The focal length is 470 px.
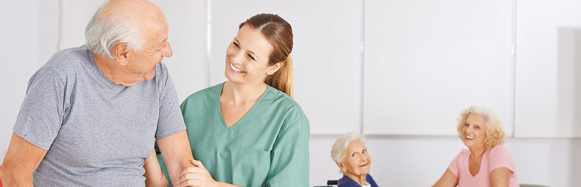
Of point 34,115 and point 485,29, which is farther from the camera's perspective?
point 485,29

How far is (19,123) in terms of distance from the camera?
116 centimetres

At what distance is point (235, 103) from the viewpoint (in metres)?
1.73

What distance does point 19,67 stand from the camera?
3736mm

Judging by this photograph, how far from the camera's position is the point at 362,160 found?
114 inches

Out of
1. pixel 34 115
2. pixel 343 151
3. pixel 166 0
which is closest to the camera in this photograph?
pixel 34 115

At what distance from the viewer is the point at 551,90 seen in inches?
152

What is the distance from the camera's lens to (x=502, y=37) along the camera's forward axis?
12.6ft

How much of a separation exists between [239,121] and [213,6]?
2.24 metres

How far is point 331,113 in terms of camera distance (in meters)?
3.78

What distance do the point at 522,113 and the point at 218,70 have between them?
247 cm

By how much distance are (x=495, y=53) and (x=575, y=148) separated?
3.32 ft

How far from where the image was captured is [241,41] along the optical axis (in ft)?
5.46

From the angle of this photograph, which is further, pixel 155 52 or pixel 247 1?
pixel 247 1

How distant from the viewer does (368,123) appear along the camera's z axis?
381 centimetres

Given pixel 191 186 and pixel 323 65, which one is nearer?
pixel 191 186

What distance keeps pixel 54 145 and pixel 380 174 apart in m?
3.00

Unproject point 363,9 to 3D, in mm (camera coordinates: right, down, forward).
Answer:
(581, -672, 3786)

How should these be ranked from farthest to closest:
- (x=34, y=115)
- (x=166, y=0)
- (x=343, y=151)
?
(x=166, y=0)
(x=343, y=151)
(x=34, y=115)

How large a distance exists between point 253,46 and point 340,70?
2.20 meters

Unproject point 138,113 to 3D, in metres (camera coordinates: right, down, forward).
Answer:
(-0.46, 0.06, 1.42)

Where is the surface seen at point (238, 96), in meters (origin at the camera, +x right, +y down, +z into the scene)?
(-0.19, 0.01, 1.74)

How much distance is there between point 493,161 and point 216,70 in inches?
82.9
